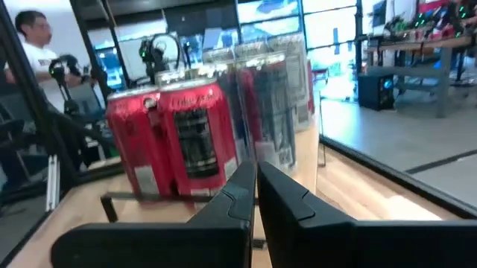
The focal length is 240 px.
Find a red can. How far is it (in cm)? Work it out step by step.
Location: (138, 131)
Edge pixels: (130, 90), (147, 193)
Span in pixels = sqrt((147 - 130)^2 + (193 - 90)^2) = 104 px
Physical span: about 10.5 cm
Depth = focal length * physical span / span in pixels = 240 * 10.5 / 104 = 24.2 cm
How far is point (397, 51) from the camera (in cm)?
326.3
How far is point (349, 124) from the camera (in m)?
2.894
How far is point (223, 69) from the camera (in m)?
0.258
